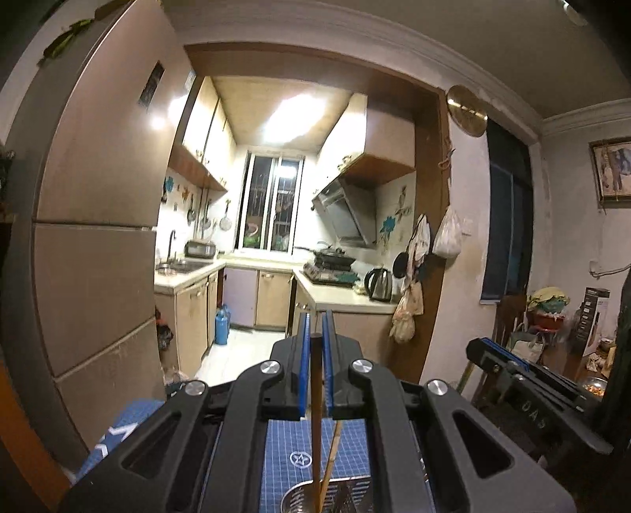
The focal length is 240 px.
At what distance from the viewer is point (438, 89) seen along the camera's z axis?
1.049 metres

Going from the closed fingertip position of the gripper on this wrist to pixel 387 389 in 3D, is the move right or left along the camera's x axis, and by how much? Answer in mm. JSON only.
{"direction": "right", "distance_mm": 22}

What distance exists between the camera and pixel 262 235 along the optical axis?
322.1 cm

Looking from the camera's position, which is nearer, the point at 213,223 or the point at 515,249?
the point at 515,249

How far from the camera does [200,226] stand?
9.277 feet

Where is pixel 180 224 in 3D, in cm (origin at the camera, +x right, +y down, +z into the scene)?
(-149.4, -40.6, 233.2)

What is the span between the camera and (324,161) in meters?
2.538

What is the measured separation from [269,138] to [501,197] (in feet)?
8.574

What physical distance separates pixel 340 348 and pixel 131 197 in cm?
80.0

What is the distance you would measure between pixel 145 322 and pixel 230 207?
249.1cm

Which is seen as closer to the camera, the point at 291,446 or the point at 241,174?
the point at 291,446

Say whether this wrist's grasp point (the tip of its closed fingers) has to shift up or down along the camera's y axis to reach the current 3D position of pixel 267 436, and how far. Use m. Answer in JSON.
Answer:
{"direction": "down", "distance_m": 0.320}

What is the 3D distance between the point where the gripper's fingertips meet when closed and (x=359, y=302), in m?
1.340

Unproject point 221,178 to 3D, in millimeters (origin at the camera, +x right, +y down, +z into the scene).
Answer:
(-1059, -913, 2430)

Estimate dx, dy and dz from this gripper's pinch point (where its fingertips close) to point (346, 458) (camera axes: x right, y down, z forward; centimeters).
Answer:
(5.5, 33.8, 21.3)

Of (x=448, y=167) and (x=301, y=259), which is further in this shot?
(x=301, y=259)

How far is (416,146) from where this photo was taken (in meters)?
1.332

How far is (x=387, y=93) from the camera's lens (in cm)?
118.1

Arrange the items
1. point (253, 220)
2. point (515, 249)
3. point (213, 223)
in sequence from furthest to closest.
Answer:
point (253, 220) → point (213, 223) → point (515, 249)

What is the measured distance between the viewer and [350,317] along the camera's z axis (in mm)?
1351

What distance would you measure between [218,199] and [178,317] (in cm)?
207.9

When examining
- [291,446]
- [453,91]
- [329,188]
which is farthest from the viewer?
[329,188]

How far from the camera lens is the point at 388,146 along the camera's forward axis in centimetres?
132.7

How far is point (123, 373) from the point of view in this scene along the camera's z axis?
0.531 m

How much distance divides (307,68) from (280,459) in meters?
1.601

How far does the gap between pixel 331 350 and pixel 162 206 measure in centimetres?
229.7

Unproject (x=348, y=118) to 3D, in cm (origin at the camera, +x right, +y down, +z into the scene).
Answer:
(25.0, -114.1, 168.2)
